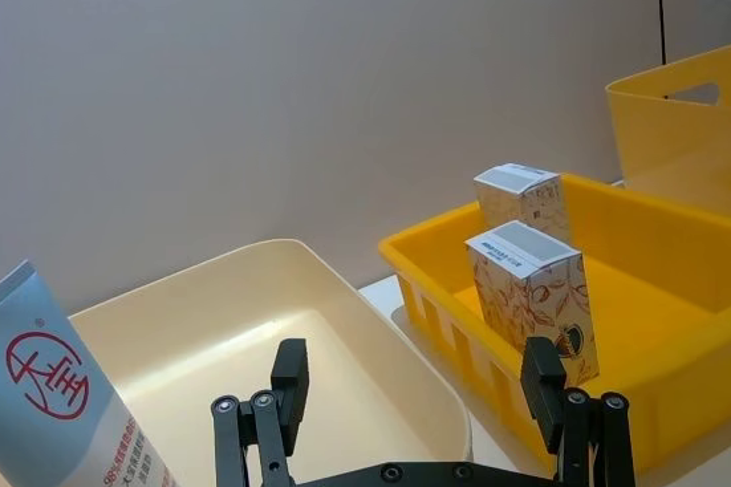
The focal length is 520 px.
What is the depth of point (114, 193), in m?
0.412
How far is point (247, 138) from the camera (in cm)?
43.5
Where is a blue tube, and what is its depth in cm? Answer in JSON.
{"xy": [68, 421], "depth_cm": 19.5}
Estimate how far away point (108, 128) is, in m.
0.395
